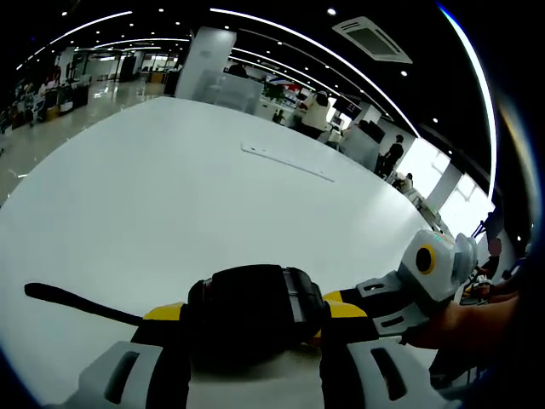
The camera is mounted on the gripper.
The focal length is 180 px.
From the viewpoint of this photo, the point at (163,264) is 14.8 centimeters away.
From the lens, the case at pixel (251,314) is about 6.9 centimeters away.
The point at (126,282) is at a depth of 11.8 centimeters.
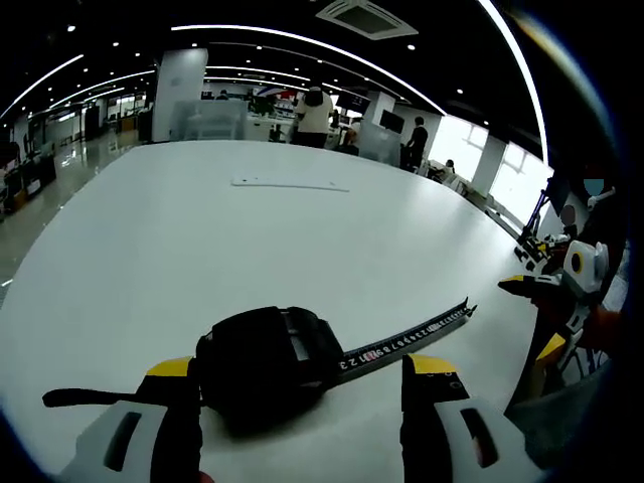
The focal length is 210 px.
From the viewpoint of this photo, the case at pixel (267,363) is 7.9 centimeters away.
From the lens, the blade at pixel (403,343) is about 18.9 centimeters away.
The point at (204,328) is at a depth of 16.2 centimeters.
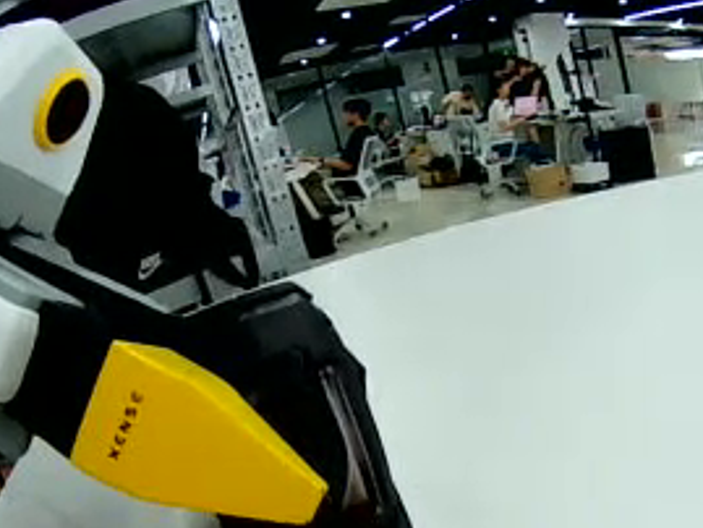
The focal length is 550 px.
From the viewpoint of this photo, the point at (458,118) is 514.7 centimeters away.
From the lens, the point at (657,450) is about 16.7 centimeters away.
The point at (424,301) is at a depth of 38.0 centimeters.
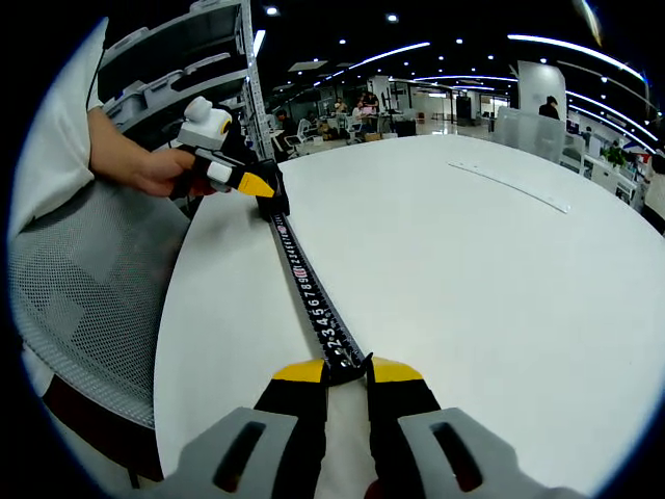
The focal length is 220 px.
From the viewpoint of this photo, the point at (266,259) is 24.0 centimeters away.
From the lens, the point at (513,189) is about 32.0 centimeters away.
The white power strip at pixel (511,186) is at a depth of 33.1 centimeters.
